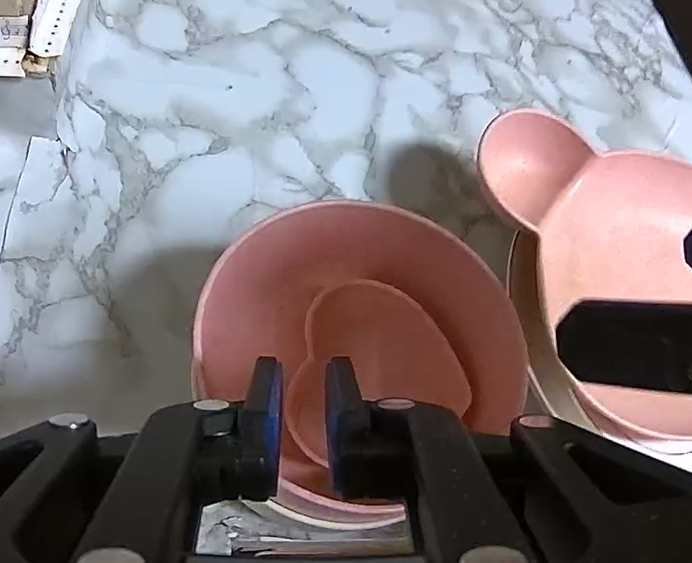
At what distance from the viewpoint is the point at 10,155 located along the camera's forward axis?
31.0 cm

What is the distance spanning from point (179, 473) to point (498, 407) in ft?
0.499

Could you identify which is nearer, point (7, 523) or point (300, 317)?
point (7, 523)

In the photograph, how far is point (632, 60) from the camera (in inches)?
19.38

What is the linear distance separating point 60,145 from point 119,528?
0.298 meters

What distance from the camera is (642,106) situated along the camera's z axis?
0.463 meters

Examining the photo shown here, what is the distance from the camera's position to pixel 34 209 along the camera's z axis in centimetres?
30.0

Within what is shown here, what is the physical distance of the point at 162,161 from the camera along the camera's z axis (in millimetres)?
333

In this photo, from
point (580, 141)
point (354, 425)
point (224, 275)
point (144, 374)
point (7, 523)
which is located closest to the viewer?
point (7, 523)

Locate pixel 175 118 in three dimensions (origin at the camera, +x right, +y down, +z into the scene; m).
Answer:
(-0.095, -0.091, 0.348)

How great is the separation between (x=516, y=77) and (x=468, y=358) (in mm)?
279

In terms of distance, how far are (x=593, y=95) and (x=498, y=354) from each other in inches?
12.27

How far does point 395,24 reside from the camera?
43.4 centimetres

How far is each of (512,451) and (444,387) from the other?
13.7cm

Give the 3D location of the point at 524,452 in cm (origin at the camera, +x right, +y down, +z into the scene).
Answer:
(2.6, 2.5, 9.2)

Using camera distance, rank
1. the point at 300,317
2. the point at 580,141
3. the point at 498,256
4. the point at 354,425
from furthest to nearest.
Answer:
1. the point at 498,256
2. the point at 580,141
3. the point at 300,317
4. the point at 354,425

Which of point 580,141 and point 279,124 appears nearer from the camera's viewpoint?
point 580,141

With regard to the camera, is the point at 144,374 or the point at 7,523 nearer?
the point at 7,523

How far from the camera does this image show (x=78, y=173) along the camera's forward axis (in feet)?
1.038

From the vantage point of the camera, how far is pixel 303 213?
0.227 m

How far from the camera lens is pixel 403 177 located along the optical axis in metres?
0.366

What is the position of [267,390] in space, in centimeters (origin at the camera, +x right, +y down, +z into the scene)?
(-1.5, 2.1, 12.4)

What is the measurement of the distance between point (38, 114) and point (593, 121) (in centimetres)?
36.4
